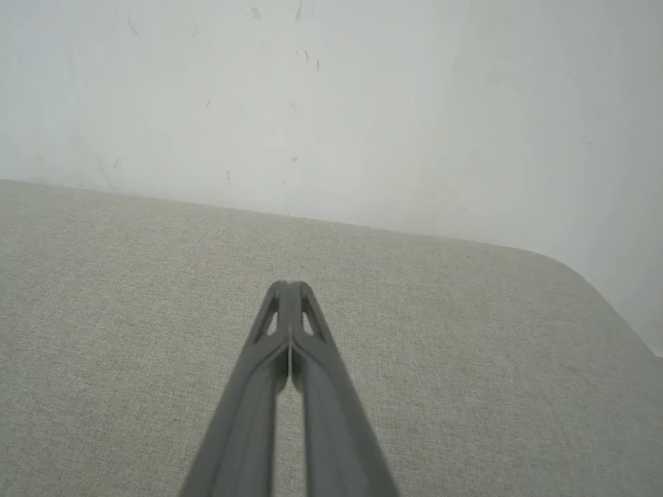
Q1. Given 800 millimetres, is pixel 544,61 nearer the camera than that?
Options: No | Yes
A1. Yes

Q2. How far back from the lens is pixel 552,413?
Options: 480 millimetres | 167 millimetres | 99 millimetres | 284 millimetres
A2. 284 millimetres

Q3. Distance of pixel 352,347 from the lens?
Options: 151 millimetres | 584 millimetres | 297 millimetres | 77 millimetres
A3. 297 millimetres

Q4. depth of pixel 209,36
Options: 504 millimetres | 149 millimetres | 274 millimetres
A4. 504 millimetres

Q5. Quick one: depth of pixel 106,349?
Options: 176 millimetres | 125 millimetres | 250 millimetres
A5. 250 millimetres

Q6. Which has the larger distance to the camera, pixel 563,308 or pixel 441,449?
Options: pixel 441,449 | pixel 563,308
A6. pixel 563,308

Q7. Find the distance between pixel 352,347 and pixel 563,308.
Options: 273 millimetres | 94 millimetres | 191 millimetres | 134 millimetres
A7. 273 millimetres

